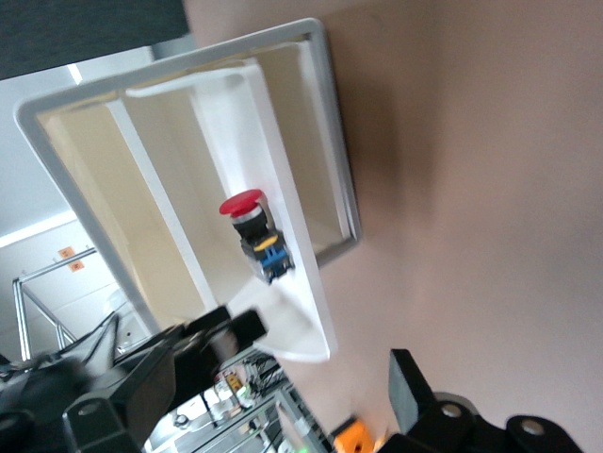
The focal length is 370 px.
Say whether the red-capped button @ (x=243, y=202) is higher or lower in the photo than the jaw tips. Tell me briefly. In the photo, the red-capped button @ (x=243, y=202) appears higher than the jaw tips.
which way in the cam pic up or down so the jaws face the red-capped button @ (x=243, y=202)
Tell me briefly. In the picture, up.
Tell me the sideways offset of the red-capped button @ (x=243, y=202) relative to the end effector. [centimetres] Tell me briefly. Approximately 4.1 centimeters left.
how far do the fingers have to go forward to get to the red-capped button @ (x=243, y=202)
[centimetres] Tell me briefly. About 14.7 centimeters.
